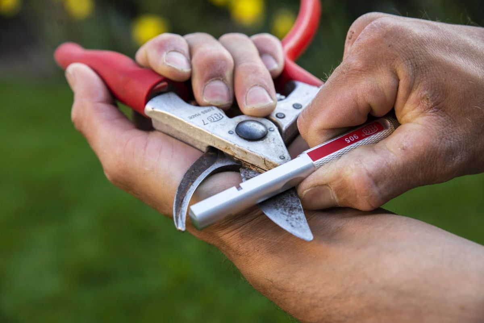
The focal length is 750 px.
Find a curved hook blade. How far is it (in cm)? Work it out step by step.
Pixel: (196, 178)
Edges: (173, 219), (222, 152)
Size in the image = √((222 - 173)² + (219 - 152)²) = 83 px
Physical size ≈ 4.3 cm
Distance = focal length × physical size / size in the image = 750 × 4.3 / 83 = 38.9 cm
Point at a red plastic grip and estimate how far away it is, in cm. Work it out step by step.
Pixel: (115, 73)
Edges: (58, 46), (154, 92)
Size in the image = √((154 - 58)² + (92 - 46)²) = 106 px
Physical size ≈ 6.7 cm
Distance = focal length × physical size / size in the image = 750 × 6.7 / 106 = 47.4 cm
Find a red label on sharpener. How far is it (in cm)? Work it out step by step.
Pixel: (345, 140)
Edges: (309, 157), (382, 124)
Size in the image = √((382 - 309)² + (157 - 124)²) = 80 px
Physical size ≈ 3.9 cm
Distance = focal length × physical size / size in the image = 750 × 3.9 / 80 = 36.6 cm
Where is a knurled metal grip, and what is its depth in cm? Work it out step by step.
Pixel: (352, 140)
Edges: (310, 158), (397, 121)
Size in the image = √((397 - 310)² + (158 - 121)²) = 95 px
Physical size ≈ 4.7 cm
Distance = focal length × physical size / size in the image = 750 × 4.7 / 95 = 37.1 cm
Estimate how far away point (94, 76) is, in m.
0.483
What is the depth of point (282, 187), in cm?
35.8
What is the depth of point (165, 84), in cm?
45.4
